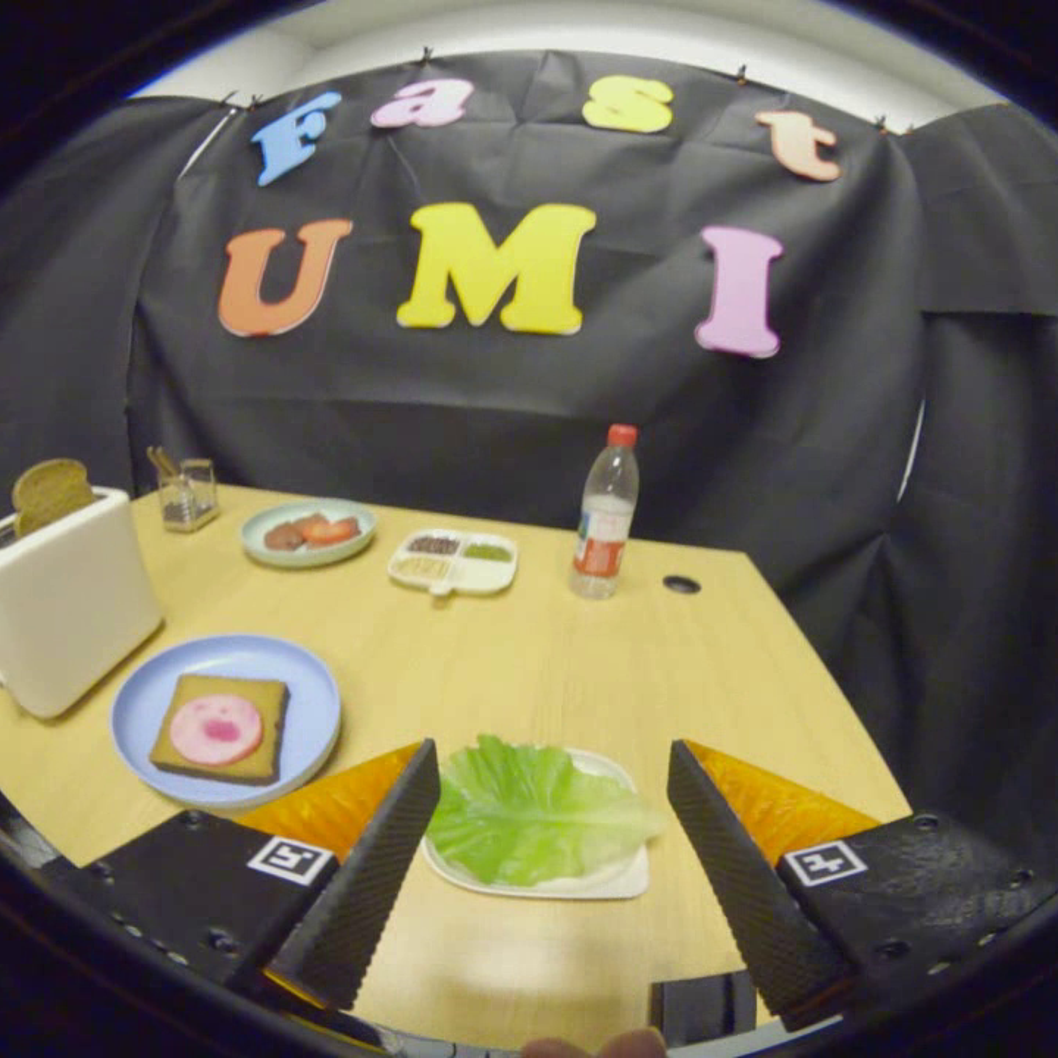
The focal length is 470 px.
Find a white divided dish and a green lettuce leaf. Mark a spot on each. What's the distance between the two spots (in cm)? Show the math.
White divided dish: at (434, 570), depth ≈ 58.3 cm
Green lettuce leaf: at (538, 820), depth ≈ 23.6 cm
Gap in the image plane ≈ 21.5 cm
Depth gap = 58.3 - 23.6 = 34.7 cm
Straight-line distance = √(gap in the image plane² + depth gap²) = √(21.5² + 34.7²) = 40.8 cm
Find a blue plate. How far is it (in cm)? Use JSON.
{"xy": [225, 656], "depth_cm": 33.0}
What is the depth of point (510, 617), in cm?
52.5
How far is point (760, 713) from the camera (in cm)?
39.8
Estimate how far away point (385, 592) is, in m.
0.537
